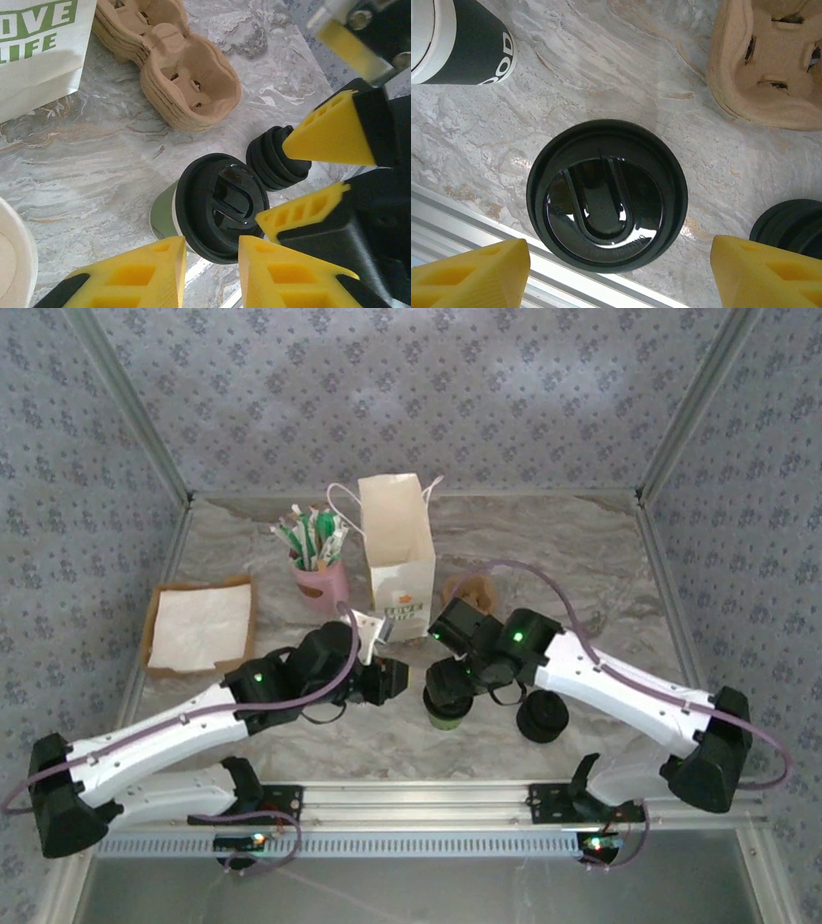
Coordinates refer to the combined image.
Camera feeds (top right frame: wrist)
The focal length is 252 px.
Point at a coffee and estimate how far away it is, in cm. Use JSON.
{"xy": [607, 196], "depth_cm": 12.2}
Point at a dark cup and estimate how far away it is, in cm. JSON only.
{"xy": [472, 45], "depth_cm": 17.5}
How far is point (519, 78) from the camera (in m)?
0.250
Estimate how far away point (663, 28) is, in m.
0.225
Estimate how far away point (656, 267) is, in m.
0.263
